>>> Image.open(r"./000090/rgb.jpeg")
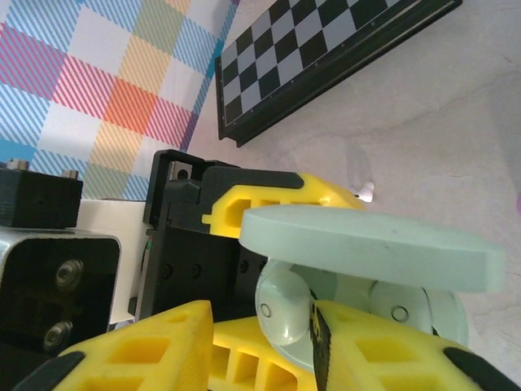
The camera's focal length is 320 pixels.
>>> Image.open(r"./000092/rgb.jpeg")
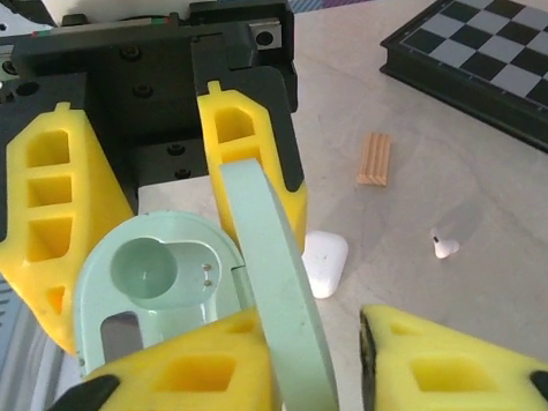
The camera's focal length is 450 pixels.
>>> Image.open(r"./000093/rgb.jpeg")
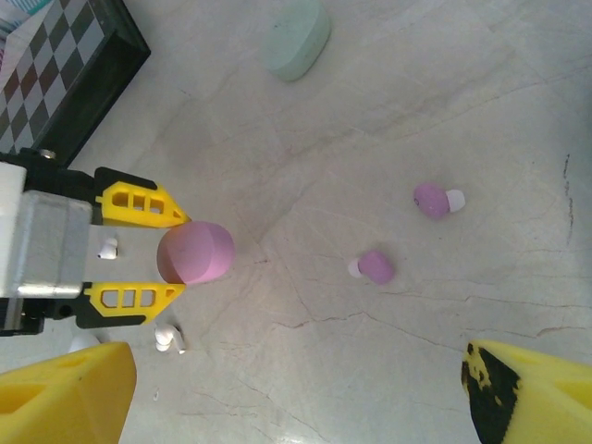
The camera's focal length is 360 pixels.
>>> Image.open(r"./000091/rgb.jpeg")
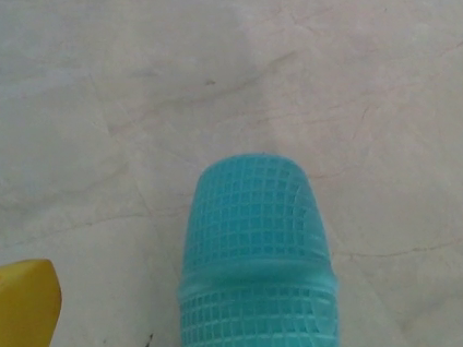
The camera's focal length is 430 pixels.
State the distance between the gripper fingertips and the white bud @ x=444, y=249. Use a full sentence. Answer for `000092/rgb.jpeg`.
Distance from the claw tips to the white bud @ x=444, y=249 is estimated at 32.6 centimeters.

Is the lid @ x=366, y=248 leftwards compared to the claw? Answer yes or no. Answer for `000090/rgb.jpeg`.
no

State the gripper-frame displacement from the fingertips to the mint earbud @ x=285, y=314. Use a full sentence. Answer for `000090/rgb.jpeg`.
Reaching the mint earbud @ x=285, y=314 means the fingers travel 0.7 centimeters to the right, 0.2 centimeters up and 0.1 centimeters back.

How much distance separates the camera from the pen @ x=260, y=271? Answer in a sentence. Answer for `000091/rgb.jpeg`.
The distance from the camera to the pen @ x=260, y=271 comes out to 10.7 centimeters.

